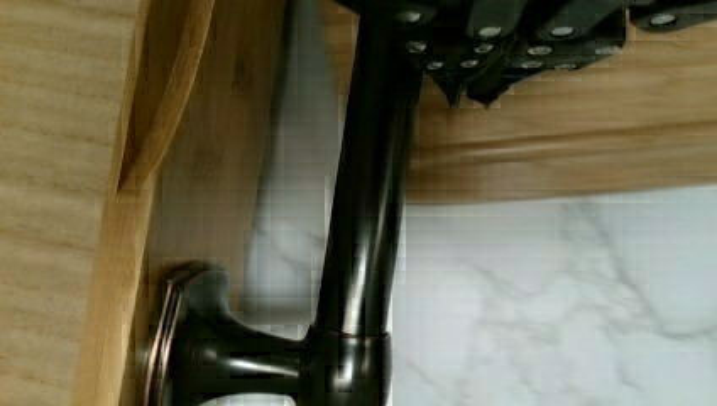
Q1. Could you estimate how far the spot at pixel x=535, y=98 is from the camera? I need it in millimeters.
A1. 221

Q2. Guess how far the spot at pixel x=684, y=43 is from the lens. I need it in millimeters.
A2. 219

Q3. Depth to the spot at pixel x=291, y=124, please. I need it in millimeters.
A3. 238

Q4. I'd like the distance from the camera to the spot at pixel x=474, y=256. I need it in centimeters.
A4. 23.0

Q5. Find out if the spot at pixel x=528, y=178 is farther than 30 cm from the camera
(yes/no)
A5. No.

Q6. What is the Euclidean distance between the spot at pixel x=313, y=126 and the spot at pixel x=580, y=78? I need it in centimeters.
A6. 11.7

